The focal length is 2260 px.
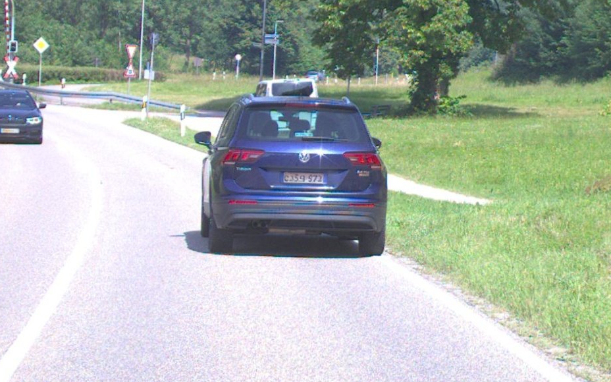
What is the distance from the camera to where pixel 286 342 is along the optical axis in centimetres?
1470

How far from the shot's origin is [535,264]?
1934cm

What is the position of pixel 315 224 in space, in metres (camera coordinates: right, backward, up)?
(0.10, -21.98, -0.32)

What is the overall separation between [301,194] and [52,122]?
138ft

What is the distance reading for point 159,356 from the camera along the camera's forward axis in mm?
13846

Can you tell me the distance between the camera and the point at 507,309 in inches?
693

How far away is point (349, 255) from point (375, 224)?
5.24 ft

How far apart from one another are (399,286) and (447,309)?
2.08 metres

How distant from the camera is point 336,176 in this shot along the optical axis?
22.0 metres

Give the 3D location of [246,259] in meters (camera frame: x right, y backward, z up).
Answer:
(-0.58, -22.36, -0.67)

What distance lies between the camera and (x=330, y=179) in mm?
22122

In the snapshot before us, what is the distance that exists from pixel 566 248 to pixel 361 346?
250 inches

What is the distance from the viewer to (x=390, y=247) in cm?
2234

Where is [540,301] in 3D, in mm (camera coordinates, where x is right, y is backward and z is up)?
(1783, -17118, -832)

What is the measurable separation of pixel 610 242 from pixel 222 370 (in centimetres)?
722

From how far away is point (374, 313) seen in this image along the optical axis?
1695cm

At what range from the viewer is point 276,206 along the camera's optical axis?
71.6 feet

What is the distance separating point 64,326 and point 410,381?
3641mm
